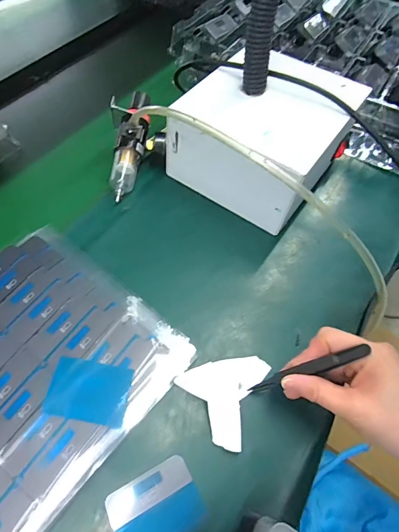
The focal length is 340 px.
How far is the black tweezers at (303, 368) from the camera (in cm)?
28.4
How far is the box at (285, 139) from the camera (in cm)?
43.3
